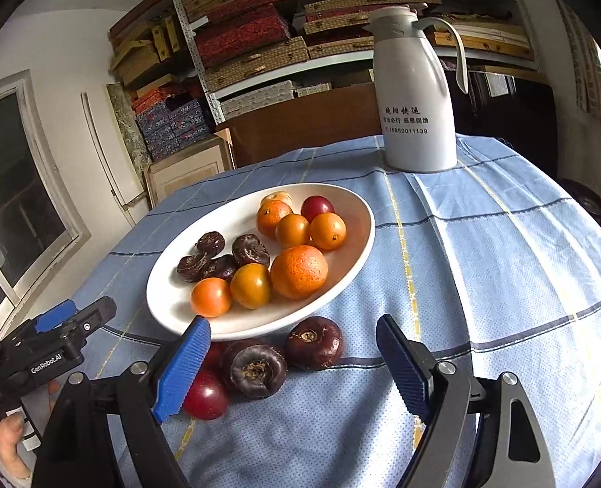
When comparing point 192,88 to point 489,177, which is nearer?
point 489,177

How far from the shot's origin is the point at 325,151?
1.911 feet

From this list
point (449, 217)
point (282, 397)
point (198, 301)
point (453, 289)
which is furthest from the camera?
point (449, 217)

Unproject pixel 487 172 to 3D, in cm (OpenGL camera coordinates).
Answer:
(30.9, 12.1, -30.9)

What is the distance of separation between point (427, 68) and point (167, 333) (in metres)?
0.503

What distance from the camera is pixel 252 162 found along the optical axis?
123.4 centimetres

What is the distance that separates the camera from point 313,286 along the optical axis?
0.183 m

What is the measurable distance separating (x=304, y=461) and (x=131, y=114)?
1.843m

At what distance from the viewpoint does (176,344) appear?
8.3 cm

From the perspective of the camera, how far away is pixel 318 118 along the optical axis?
1075 millimetres

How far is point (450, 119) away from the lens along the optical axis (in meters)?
0.315

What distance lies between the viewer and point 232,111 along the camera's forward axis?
115.1 centimetres

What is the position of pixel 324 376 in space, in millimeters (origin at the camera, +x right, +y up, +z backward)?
(17, -90, -151)

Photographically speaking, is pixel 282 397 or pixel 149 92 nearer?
pixel 282 397

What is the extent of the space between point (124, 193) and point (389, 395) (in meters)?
1.623

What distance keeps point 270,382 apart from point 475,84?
9.003 feet

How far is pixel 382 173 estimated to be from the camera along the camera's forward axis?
39.1cm

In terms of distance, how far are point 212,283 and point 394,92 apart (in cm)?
37.5

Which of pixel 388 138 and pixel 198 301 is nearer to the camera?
pixel 198 301

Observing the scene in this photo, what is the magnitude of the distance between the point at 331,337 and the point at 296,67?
47.31 inches

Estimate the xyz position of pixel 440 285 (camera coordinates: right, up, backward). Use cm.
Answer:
(11.8, -3.4, -18.2)

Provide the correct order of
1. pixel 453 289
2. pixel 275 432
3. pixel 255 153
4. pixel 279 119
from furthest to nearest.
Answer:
pixel 255 153, pixel 279 119, pixel 453 289, pixel 275 432

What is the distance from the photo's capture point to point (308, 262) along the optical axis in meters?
0.183
